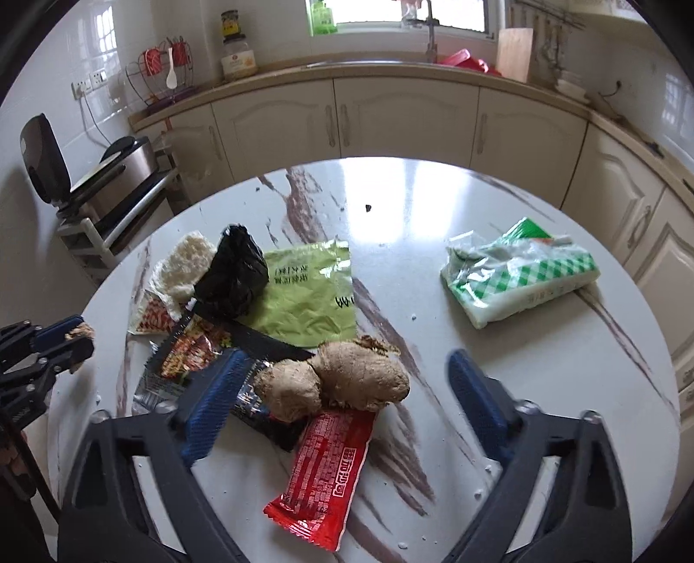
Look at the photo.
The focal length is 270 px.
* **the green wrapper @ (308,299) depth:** 0.151 meters
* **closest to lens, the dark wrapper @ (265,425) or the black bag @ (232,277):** The dark wrapper
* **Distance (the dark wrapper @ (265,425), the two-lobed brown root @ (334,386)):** 0.039 meters
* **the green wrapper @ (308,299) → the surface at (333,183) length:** 0.145 meters
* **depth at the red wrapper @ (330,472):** 0.086 meters
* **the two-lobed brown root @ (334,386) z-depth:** 0.103 meters
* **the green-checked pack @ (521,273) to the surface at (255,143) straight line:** 0.851 meters
